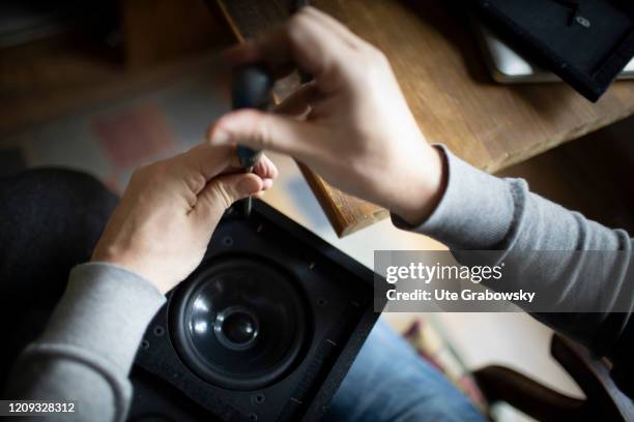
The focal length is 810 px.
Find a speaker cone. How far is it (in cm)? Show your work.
Pixel: (238, 323)
Endpoints: (170, 331), (306, 315)
Size in the image = sqrt((306 - 170)^2 + (331 - 315)^2) = 137 px
Real size: about 16.0 cm
Distance from the camera = focal length * real size / size in the image = 810 * 16.0 / 137 = 94.6 cm
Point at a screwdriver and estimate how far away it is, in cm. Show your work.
Pixel: (250, 98)
Endpoints: (246, 216), (252, 65)
Size in the image = sqrt((252 - 246)^2 + (216 - 65)^2) = 151 px
Real size: about 14.1 cm
Distance from the camera = focal length * real size / size in the image = 810 * 14.1 / 151 = 75.6 cm
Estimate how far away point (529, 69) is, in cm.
101.2
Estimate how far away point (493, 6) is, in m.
1.020
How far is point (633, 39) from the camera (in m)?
1.015
